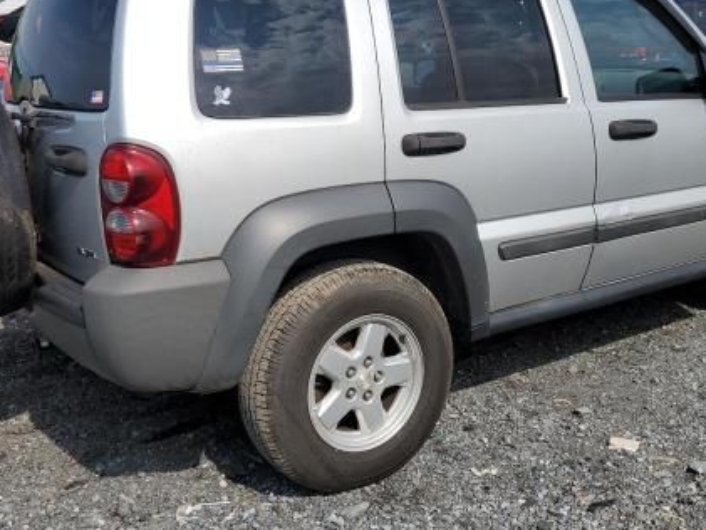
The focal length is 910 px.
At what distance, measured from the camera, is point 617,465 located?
11.1ft

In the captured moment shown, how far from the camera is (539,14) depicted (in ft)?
11.8

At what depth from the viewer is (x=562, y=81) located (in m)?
3.60

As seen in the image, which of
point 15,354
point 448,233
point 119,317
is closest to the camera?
point 119,317

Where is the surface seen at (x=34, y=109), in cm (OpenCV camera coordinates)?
(-116, -56, 330)

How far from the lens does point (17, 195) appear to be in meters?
3.01

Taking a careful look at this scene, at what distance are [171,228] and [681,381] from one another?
8.21 ft

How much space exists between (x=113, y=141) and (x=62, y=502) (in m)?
1.34

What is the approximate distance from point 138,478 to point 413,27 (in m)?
1.94

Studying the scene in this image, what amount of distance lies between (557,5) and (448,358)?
149cm

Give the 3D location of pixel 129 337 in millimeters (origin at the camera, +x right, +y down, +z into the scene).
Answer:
(-677, 221, 2781)

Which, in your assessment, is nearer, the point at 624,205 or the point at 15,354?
the point at 624,205

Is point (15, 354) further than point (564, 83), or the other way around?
point (15, 354)

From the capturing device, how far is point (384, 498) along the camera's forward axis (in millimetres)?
3223

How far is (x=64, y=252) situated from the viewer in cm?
312

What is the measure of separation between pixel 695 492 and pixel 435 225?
1.29 metres

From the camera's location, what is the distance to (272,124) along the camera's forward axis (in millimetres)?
2888

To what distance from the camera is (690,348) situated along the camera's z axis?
4489mm

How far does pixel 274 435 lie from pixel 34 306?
973 millimetres

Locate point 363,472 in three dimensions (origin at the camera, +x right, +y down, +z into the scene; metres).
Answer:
(0.04, 0.72, 3.21)

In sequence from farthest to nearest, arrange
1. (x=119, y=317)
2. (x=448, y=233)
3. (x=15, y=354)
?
(x=15, y=354) → (x=448, y=233) → (x=119, y=317)

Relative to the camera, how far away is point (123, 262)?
2807mm

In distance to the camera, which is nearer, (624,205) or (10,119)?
(10,119)
